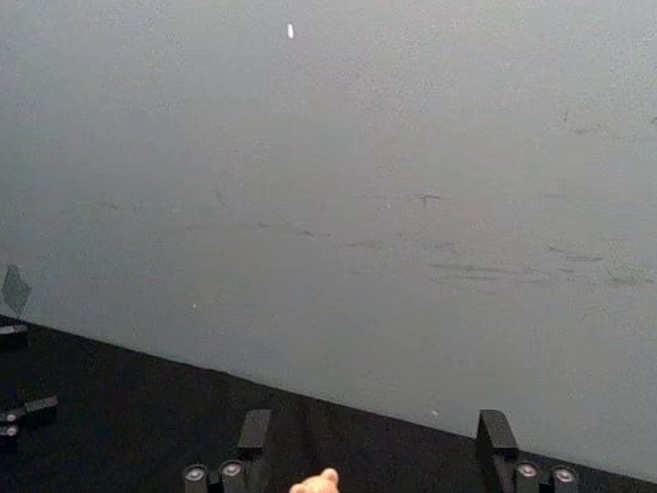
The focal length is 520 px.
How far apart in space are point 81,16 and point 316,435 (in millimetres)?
505

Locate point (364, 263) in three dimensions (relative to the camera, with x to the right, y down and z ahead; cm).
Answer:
(3.4, 1.6, 48.9)

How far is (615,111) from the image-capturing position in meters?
0.37

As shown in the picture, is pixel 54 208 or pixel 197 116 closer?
pixel 197 116

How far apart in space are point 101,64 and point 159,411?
0.38 meters

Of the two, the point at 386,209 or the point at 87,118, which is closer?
the point at 386,209

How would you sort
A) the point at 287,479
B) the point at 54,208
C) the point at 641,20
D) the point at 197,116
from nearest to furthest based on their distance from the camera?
the point at 641,20
the point at 287,479
the point at 197,116
the point at 54,208

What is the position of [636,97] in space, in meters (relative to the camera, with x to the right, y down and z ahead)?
(0.217, -0.105, 0.358)

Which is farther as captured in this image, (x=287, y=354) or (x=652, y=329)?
(x=287, y=354)

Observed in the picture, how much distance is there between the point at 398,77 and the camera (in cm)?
43.3

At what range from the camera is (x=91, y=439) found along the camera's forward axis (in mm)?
491

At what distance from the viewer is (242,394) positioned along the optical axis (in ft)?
1.80

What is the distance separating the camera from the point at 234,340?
588 mm

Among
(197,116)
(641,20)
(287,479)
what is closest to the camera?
(641,20)

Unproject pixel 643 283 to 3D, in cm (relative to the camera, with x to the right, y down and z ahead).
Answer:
(23.9, 2.8, 38.3)

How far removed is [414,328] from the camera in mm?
481

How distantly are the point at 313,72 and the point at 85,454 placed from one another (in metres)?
0.40

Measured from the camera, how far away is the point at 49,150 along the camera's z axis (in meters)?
0.65

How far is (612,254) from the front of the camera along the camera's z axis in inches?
15.27

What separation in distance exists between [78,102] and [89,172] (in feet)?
0.26

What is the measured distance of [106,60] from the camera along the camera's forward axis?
57.6 cm

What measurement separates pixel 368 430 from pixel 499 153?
10.84 inches

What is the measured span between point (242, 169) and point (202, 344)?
0.22m
